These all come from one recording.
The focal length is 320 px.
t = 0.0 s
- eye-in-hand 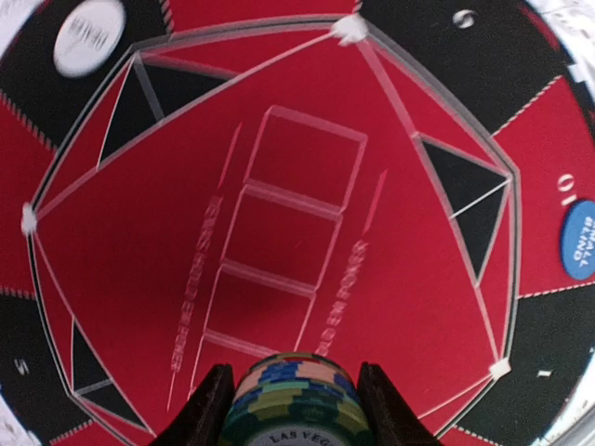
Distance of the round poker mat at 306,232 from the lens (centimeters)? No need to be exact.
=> 14
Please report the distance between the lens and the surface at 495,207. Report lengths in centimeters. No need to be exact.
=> 14
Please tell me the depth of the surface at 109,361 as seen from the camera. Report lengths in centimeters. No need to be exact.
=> 15
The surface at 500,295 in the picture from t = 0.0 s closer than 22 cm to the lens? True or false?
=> True
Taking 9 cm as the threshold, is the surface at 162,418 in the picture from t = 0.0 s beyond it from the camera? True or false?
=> True
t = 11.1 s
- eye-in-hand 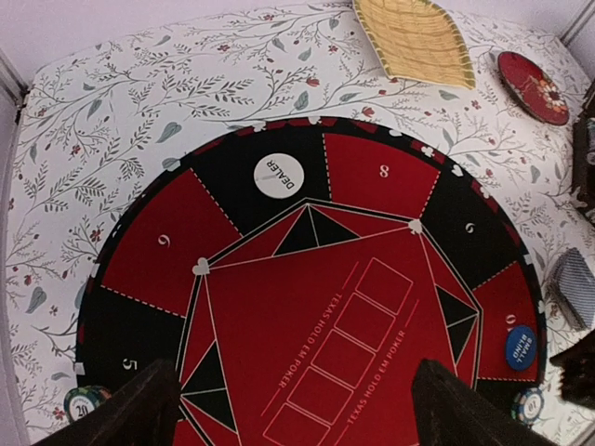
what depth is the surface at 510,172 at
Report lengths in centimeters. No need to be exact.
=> 33
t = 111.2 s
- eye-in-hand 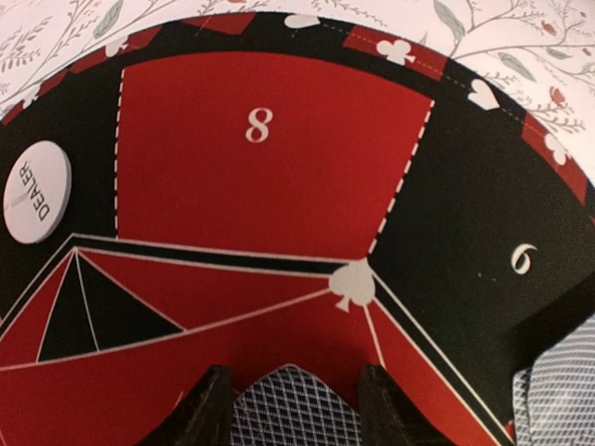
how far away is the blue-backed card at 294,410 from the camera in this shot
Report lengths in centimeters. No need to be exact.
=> 9
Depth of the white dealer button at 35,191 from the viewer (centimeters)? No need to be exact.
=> 11
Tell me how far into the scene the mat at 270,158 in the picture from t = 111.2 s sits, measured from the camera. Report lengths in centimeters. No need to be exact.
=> 11
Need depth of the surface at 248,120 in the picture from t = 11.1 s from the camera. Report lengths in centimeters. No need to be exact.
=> 32
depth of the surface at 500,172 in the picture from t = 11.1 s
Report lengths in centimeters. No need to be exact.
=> 33
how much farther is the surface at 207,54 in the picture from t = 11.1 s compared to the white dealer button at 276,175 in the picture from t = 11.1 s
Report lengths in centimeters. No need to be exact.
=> 6
